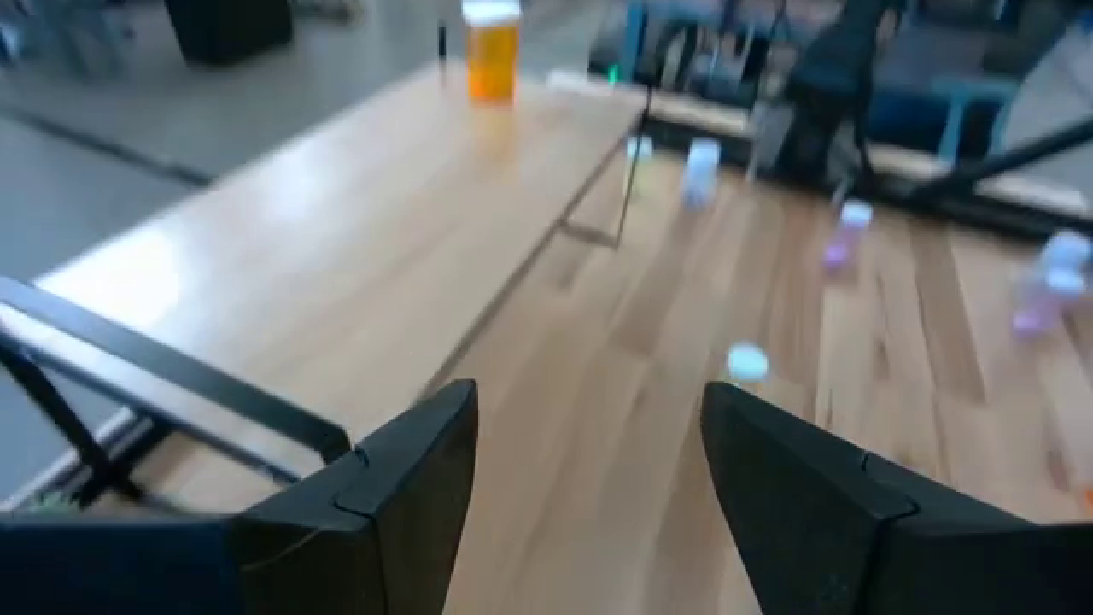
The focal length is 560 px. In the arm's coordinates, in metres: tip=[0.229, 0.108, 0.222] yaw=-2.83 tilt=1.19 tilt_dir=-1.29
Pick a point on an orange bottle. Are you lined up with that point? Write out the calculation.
Orange bottle: at (490, 86)
Spot straight below the gripper: below the image
Error right in the image: about -0.052 m
Error up in the image: about 0.388 m
Image right, in the arm's axes = (cos(yaw), sin(yaw)) = (cos(-2.83), sin(-2.83)) = (-0.952, -0.307)
Image up, in the arm's axes = (-sin(yaw), cos(yaw)) = (0.307, -0.952)
Move = error right * image right + error up * image up = -0.052 * (-0.952, -0.307) + 0.388 * (0.307, -0.952) = (0.169, -0.353) m
Target = tip + move = (0.229, 0.108) + (0.169, -0.353) = (0.398, -0.245) m
Distance to move = sqrt(0.169^2 + (-0.353)^2) = 0.391 m
Lined up (within 0.02 m)? 0.391 >= 0.02, so no
